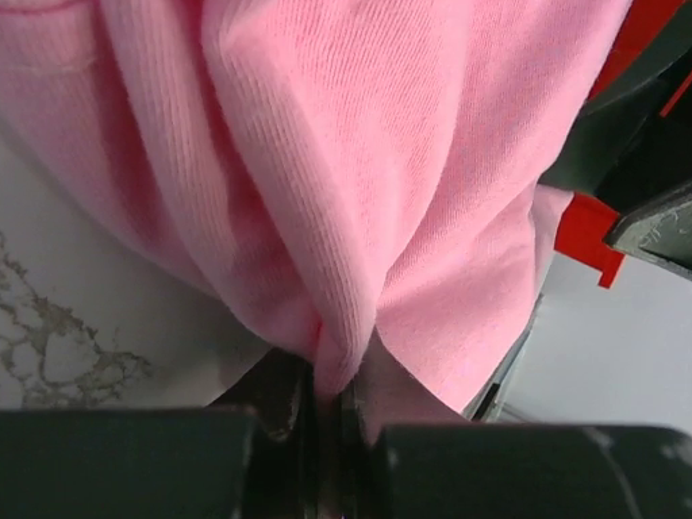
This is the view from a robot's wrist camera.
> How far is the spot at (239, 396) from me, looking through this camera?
Around 82 mm.
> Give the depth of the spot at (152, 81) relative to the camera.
Around 64 mm.
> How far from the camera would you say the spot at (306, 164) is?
It's about 75 mm away.
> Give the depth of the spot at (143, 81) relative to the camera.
It's 64 mm away.
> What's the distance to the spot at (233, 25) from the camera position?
Somewhere near 65 mm.
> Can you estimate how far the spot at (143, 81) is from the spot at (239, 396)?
Somewhere around 47 mm.
